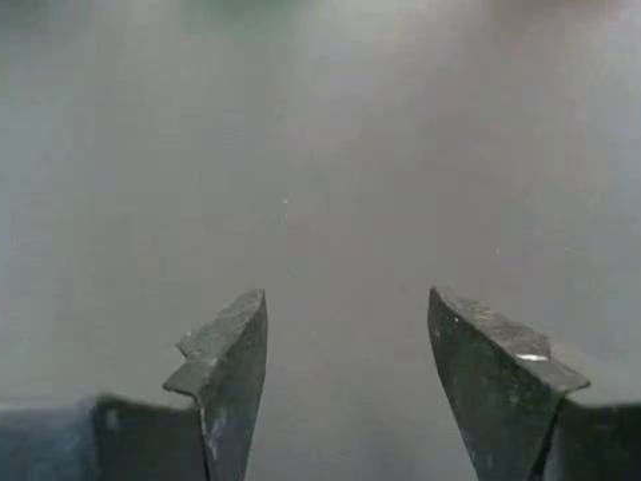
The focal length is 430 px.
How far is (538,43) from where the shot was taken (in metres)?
0.266

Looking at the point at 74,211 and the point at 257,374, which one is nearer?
the point at 257,374

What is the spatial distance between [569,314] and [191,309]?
0.144m

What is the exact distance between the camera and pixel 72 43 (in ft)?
0.853

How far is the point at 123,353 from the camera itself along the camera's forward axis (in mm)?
153

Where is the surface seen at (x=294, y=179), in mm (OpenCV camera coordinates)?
(-12, -28, 201)

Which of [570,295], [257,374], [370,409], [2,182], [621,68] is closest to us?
[257,374]

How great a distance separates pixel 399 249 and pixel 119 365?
0.379ft

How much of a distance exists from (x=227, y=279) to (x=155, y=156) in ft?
0.261

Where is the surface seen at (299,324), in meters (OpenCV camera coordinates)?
(-0.008, 0.031, 0.162)

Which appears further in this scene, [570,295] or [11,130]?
[11,130]

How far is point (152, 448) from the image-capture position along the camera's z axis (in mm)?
45

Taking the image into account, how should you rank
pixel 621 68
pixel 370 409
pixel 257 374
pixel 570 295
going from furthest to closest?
pixel 621 68, pixel 570 295, pixel 370 409, pixel 257 374

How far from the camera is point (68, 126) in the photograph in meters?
0.218

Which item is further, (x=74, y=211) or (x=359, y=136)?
(x=359, y=136)

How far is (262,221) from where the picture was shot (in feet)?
0.613

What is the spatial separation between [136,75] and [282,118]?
0.303 feet

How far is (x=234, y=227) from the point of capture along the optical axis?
0.185 m

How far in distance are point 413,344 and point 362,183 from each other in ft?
0.255

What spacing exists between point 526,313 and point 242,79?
186 mm

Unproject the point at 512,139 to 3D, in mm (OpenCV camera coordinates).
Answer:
(96, -50, 218)

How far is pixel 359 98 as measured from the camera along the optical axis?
0.234m

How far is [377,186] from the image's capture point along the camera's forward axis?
0.200 metres
